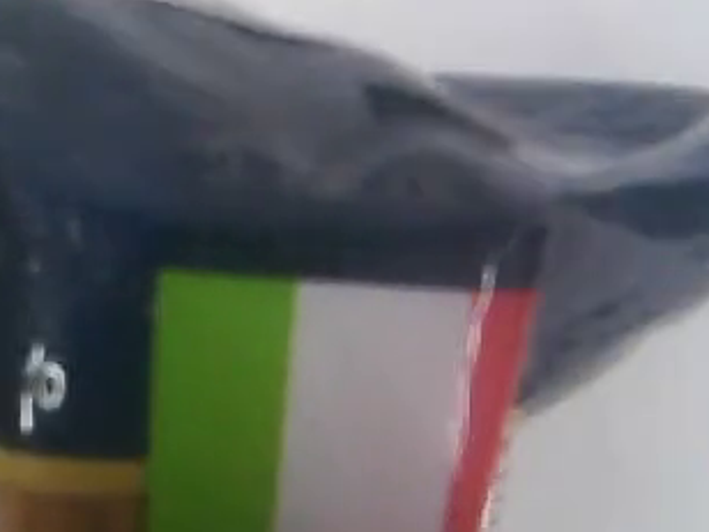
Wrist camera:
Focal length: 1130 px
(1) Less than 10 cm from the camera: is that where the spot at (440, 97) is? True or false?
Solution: False
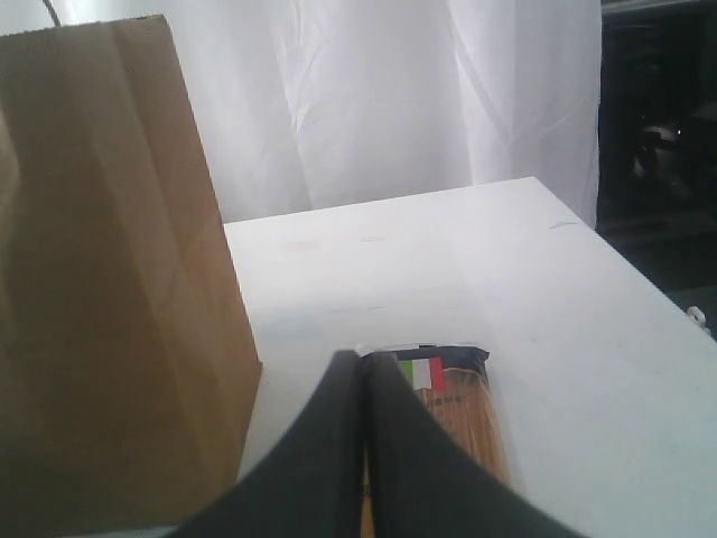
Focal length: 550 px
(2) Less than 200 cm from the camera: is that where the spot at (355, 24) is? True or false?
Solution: True
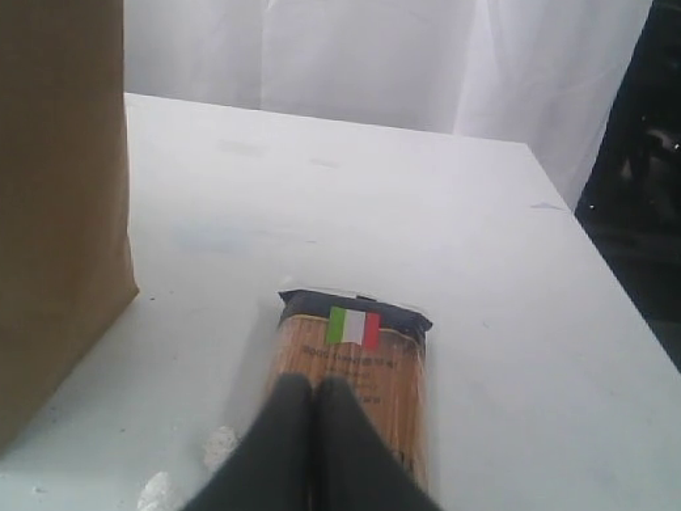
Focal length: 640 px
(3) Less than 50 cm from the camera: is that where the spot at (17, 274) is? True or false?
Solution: True
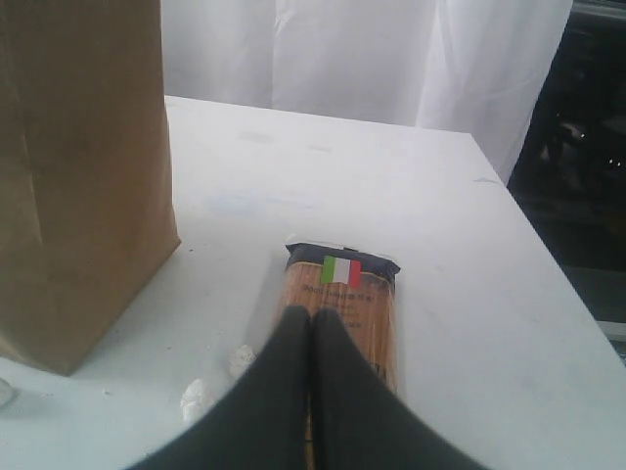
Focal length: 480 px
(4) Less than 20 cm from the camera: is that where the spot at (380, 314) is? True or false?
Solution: False
